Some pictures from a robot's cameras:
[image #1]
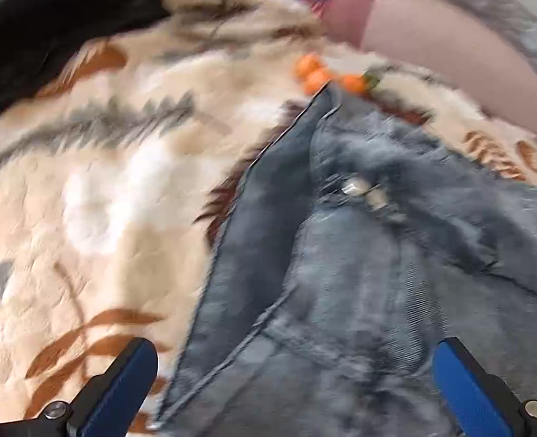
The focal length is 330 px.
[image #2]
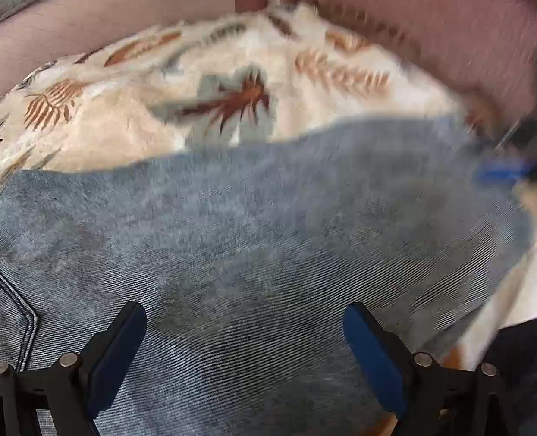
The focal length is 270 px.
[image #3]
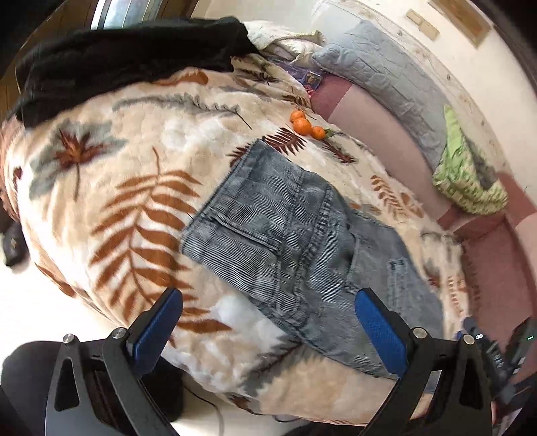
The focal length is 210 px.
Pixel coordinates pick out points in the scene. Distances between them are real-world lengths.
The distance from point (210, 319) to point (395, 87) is 78.1cm.
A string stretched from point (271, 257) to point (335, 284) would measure 6.6cm.
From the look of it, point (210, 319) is 14.3cm from the camera.
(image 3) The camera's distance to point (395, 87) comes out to 45.8cm.
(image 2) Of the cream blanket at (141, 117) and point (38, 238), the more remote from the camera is the cream blanket at (141, 117).
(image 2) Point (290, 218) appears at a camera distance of 13.9cm.
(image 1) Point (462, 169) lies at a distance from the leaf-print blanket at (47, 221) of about 32.2cm.
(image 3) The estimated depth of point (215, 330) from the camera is 14.1cm.
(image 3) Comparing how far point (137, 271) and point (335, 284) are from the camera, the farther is point (335, 284).
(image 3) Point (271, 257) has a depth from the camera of 14.7cm.
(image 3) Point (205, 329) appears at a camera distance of 13.8cm.
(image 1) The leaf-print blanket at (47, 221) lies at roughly 17.7cm from the camera.
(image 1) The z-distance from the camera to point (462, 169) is 24.2cm.
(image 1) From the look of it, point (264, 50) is 38.6cm from the camera.
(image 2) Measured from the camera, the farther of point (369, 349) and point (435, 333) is point (435, 333).
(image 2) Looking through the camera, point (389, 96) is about 28.6cm away.
